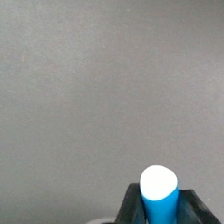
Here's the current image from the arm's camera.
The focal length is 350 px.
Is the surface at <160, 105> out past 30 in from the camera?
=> no
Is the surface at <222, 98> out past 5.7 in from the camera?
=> yes
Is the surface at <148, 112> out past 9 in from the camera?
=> yes
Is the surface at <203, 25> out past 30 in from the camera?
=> no
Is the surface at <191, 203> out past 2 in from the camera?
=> yes
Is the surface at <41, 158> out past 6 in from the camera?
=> yes
